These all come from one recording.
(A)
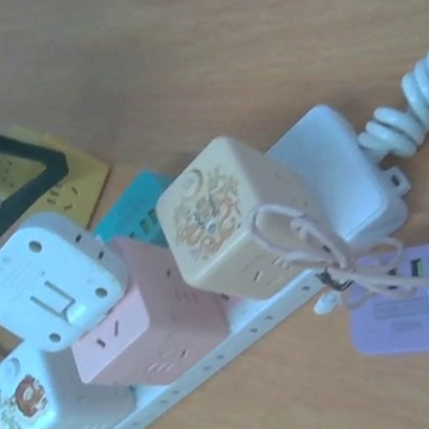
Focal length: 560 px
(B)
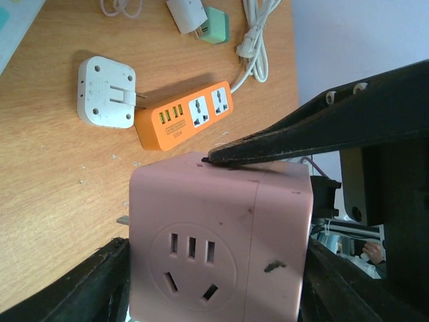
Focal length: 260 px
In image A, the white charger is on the left.
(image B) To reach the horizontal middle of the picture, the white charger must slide right.
